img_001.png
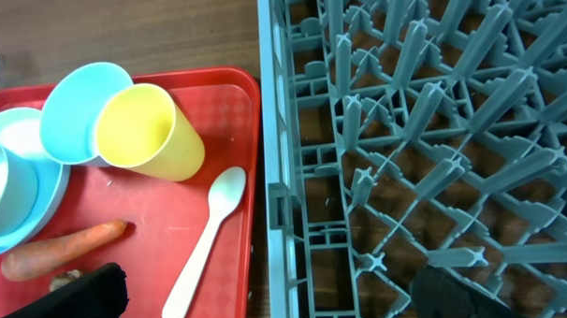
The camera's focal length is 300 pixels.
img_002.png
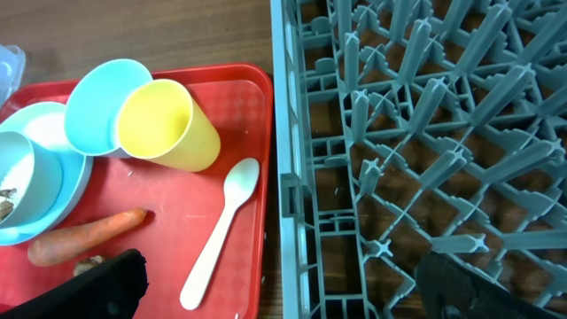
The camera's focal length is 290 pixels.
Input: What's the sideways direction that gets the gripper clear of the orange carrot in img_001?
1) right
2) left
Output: 1
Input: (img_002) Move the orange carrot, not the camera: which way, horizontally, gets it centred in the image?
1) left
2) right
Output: 2
